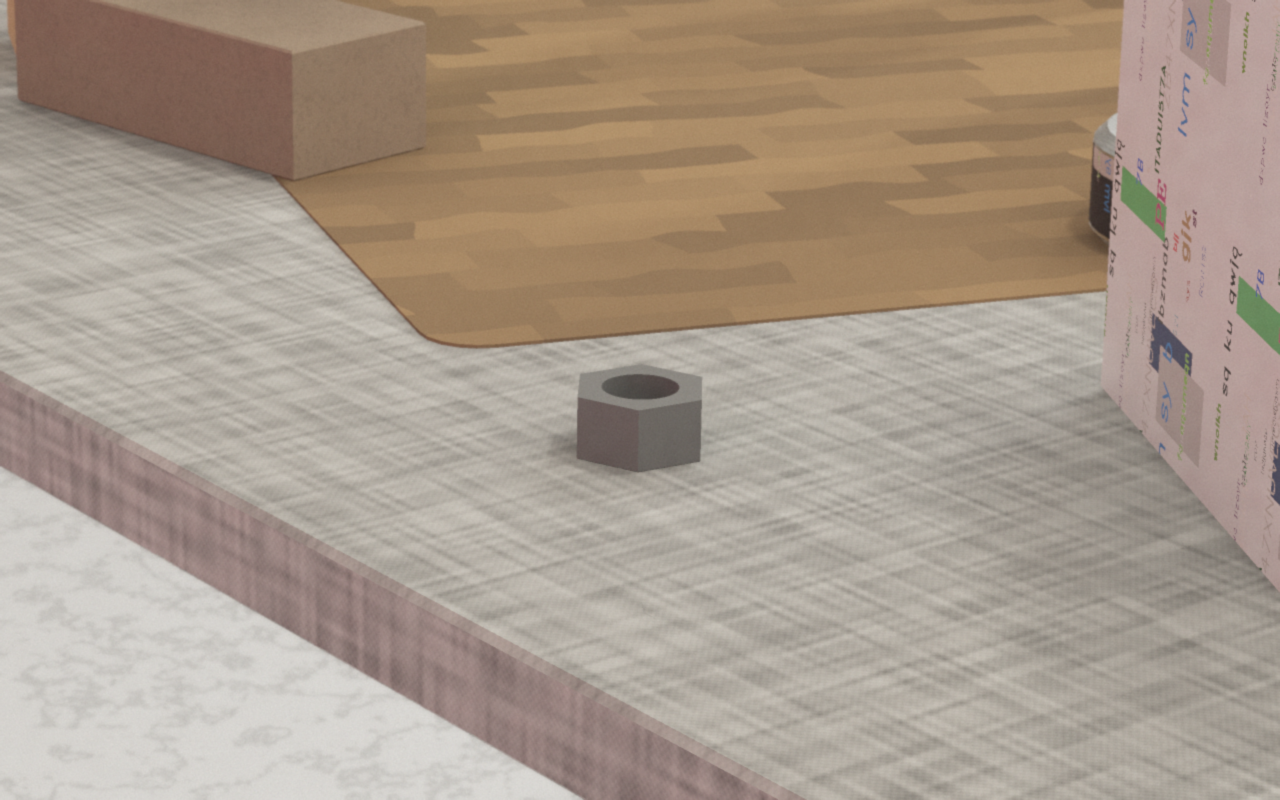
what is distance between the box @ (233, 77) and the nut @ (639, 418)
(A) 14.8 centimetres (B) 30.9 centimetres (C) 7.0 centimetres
B
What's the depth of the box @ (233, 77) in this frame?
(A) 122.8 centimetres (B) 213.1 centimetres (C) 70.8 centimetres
A
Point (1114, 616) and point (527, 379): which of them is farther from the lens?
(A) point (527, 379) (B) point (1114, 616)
A
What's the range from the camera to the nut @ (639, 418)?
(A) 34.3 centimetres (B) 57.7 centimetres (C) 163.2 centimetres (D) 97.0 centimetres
D
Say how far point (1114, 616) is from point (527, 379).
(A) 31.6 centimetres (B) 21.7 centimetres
B
